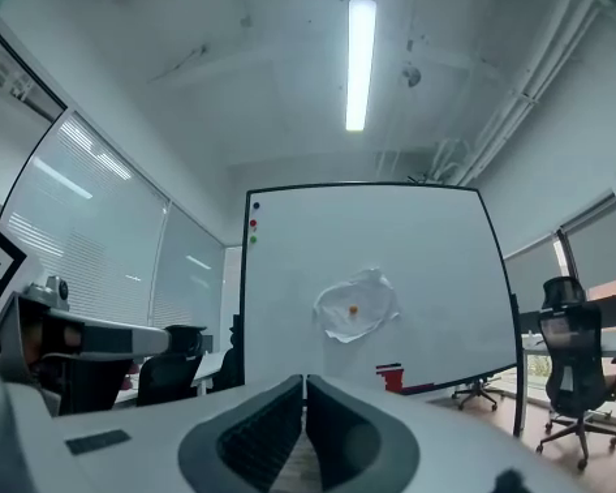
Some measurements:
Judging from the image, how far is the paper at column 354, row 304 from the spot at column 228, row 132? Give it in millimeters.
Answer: approx. 2994 millimeters
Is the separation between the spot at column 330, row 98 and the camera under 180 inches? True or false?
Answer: true
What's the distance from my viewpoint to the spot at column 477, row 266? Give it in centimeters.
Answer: approx. 71.9 centimeters
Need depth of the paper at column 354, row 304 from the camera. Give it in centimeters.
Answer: approx. 68.4 centimeters
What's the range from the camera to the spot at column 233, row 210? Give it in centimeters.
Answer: approx. 311.0 centimeters
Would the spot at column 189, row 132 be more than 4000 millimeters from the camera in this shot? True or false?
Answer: false
